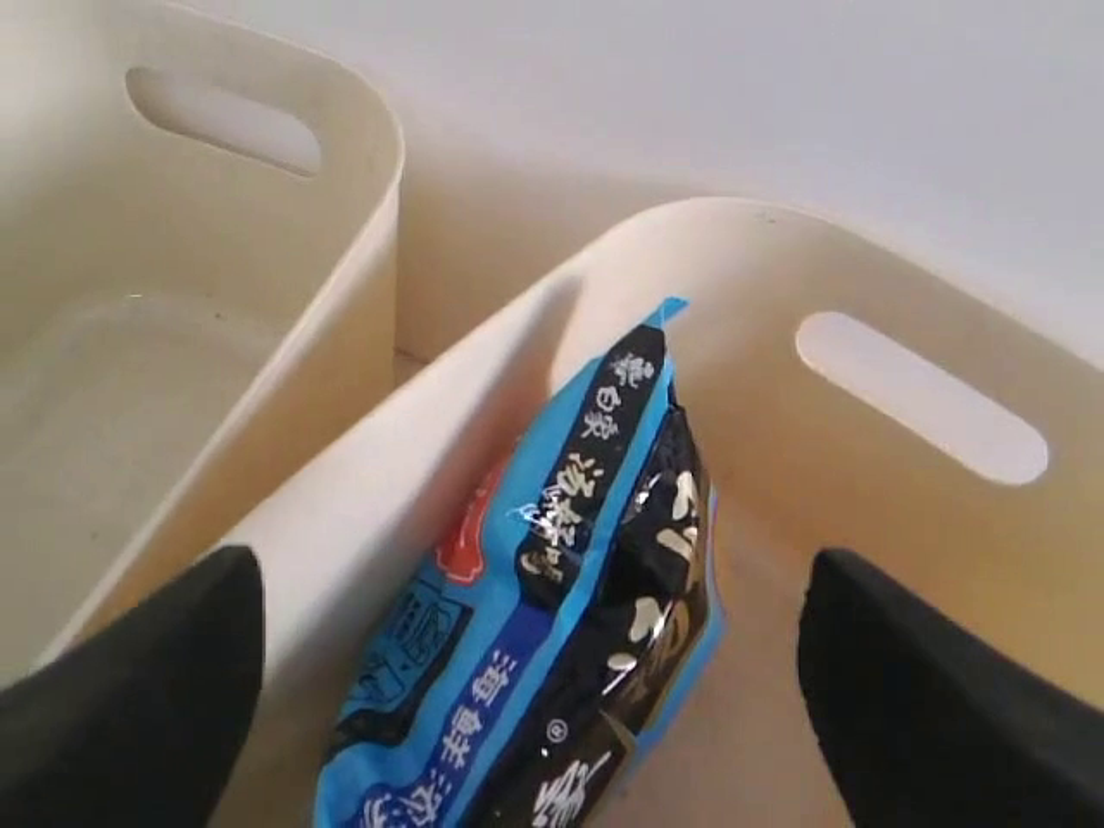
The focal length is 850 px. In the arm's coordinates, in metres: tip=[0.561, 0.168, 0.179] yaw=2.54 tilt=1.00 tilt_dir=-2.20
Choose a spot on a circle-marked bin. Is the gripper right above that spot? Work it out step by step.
Circle-marked bin: at (197, 292)
Going straight down, the gripper lands at: (521, 741)
Error right in the image: about -0.139 m
Error up in the image: about 0.201 m
Image right, in the arm's axes = (cos(yaw), sin(yaw)) = (cos(2.54), sin(2.54)) = (-0.824, 0.566)
Image up, in the arm's axes = (-sin(yaw), cos(yaw)) = (-0.566, -0.824)
Move = error right * image right + error up * image up = -0.139 * (-0.824, 0.566) + 0.201 * (-0.566, -0.824) = (0.001, -0.244) m
New position = tip + move = (0.561, 0.168) + (0.001, -0.244) = (0.562, -0.076) m
Length of the move = sqrt(0.001^2 + (-0.244)^2) = 0.244 m
Lined up (within 0.02 m)? 0.244 >= 0.02, so no
